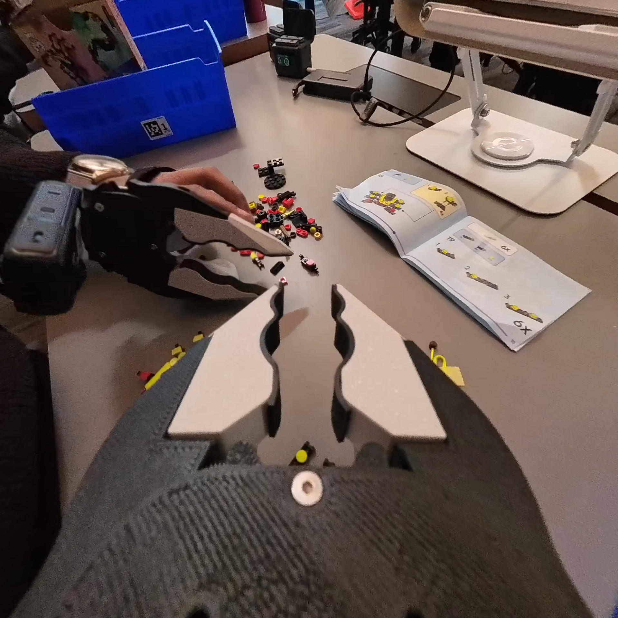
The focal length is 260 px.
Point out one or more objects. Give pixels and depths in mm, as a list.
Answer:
- open manual [468,254]: 271 mm
- counter [334,140]: 421 mm
- loose bricks [284,217]: 334 mm

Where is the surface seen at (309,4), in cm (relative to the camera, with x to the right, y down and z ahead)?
(0.1, -283.1, 240.7)

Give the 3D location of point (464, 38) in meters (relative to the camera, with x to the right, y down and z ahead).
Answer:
(0.151, -0.263, 0.252)

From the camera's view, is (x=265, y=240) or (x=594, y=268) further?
(x=594, y=268)

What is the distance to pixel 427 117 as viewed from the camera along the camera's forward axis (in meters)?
0.429

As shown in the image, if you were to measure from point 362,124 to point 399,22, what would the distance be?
14.1 cm

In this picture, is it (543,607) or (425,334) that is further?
(425,334)

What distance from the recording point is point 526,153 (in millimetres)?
332

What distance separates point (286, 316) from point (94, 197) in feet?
0.575

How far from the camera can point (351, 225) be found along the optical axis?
31.7cm

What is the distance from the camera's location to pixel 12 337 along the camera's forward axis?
0.249 m

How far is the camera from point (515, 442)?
18.5cm

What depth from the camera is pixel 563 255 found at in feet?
0.861

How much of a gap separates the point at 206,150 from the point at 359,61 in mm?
425

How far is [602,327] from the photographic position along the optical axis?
0.725 feet

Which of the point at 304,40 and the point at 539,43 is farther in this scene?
the point at 304,40

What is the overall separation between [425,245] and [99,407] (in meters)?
0.354

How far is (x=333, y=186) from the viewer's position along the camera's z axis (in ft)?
1.184
